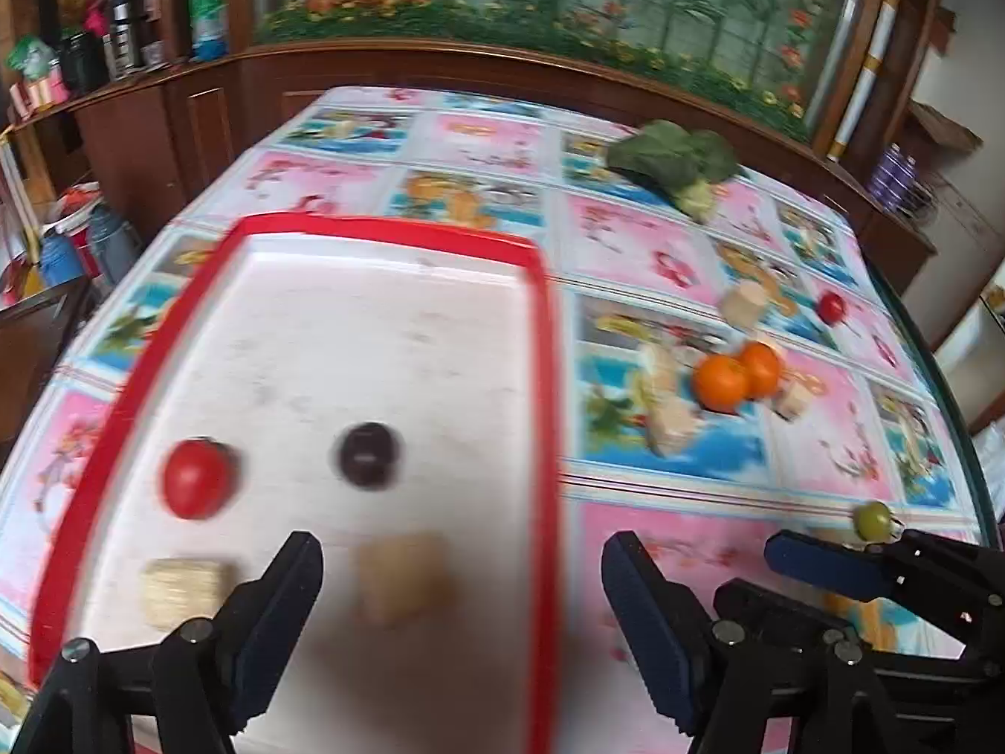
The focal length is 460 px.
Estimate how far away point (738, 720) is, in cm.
4.8
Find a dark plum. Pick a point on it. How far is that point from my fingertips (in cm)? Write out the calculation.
Where the fingertips would meet: at (459, 535), depth ~ 13.1 cm
Dark plum: at (367, 453), depth ~ 17.6 cm
Ahead = object depth - fingertip depth = 17.6 - 13.1 = 4.5 cm
Right of the fingertips ~ -3.6 cm
Down from the fingertips ~ -2.0 cm
Straight-line distance = sqrt(ahead**2 + right**2 + down**2) = sqrt(4.5**2 + (-3.6)**2 + (-2.0)**2) = 6.1 cm
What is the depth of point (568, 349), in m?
0.253
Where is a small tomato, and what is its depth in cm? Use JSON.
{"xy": [832, 306], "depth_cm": 30.6}
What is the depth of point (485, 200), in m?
0.342
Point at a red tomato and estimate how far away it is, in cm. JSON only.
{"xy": [196, 479], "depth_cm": 15.7}
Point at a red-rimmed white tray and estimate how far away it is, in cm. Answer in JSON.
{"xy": [545, 381], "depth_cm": 20.8}
